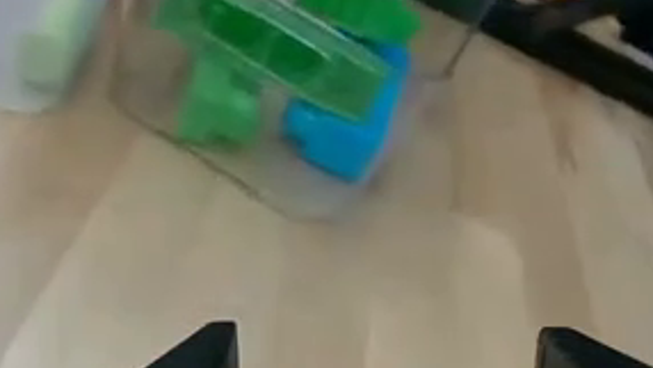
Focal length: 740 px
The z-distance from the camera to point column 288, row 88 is 15.8 inches.
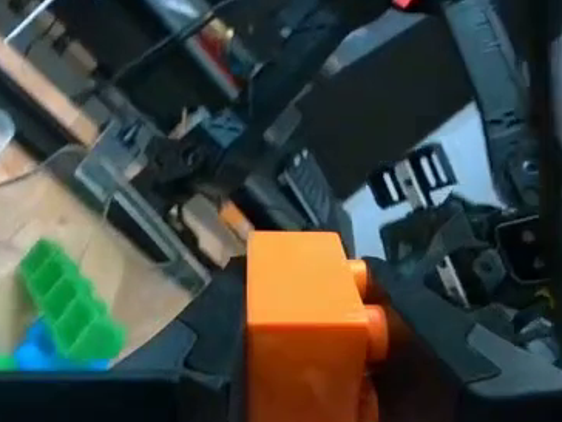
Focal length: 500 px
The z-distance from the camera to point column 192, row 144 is 20.4 inches.
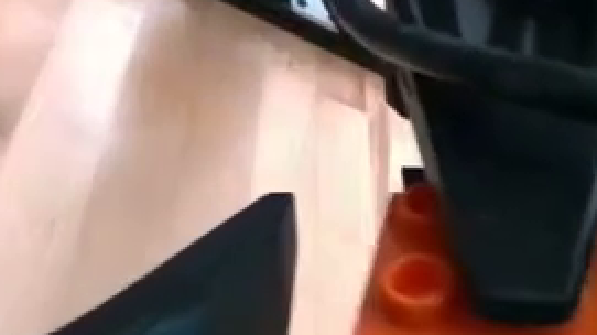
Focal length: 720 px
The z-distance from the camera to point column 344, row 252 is 18.7 inches.
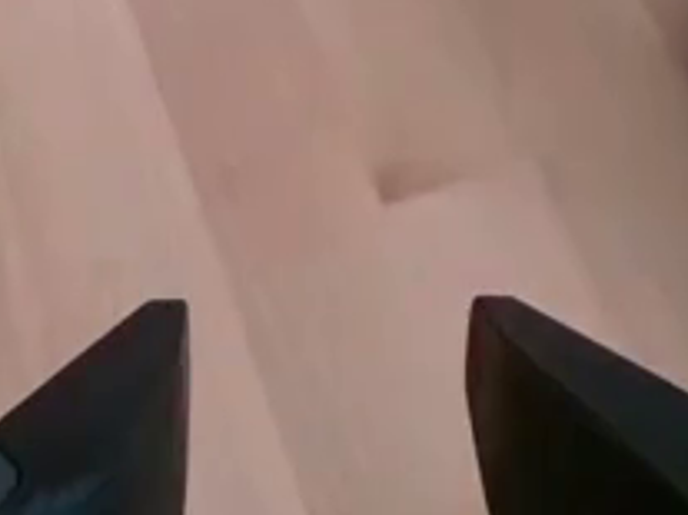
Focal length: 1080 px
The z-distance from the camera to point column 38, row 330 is 11.2 inches.
